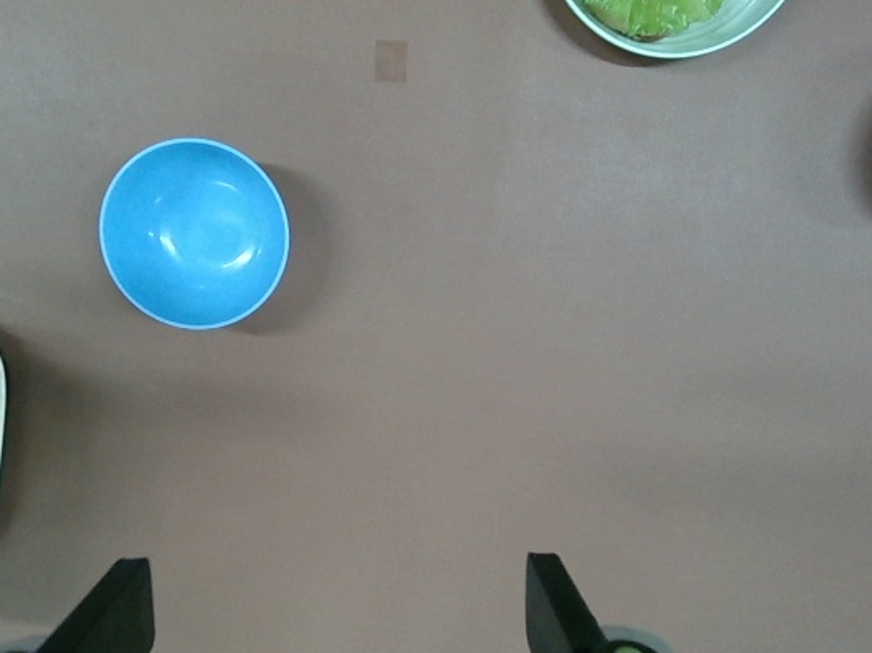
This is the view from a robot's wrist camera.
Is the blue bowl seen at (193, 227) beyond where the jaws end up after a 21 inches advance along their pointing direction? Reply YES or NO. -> NO
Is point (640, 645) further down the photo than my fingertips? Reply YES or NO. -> YES
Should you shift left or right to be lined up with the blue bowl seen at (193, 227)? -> left
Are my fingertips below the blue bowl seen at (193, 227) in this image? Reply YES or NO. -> YES
